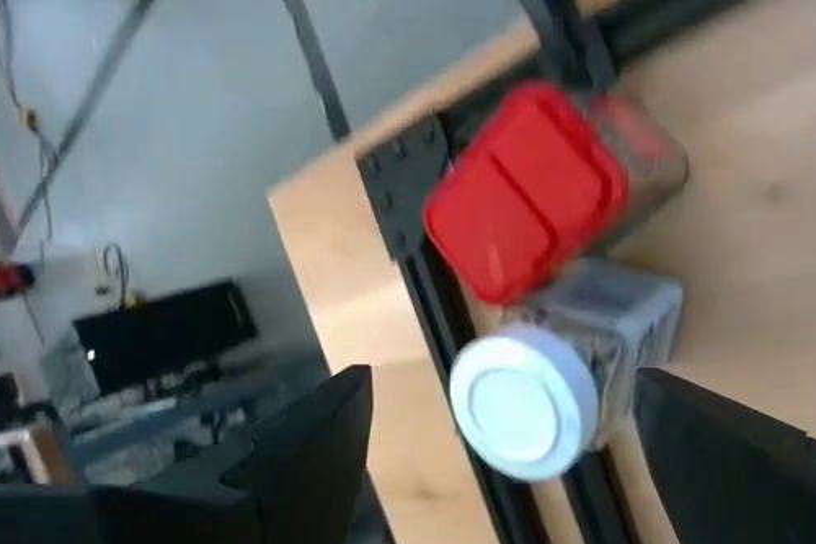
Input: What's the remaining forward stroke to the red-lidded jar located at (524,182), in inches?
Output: 2.6 in
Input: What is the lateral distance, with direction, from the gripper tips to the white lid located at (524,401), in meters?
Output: right by 0.014 m
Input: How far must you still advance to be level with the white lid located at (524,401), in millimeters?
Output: 35 mm
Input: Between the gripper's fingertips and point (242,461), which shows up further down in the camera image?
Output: point (242,461)
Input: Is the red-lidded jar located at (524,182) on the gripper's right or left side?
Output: right
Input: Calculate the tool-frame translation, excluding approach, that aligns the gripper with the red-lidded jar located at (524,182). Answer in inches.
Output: right by 0.6 in; up by 1.3 in
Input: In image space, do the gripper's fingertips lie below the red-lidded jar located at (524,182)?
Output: yes
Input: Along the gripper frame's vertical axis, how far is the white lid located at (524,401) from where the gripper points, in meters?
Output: down by 0.023 m
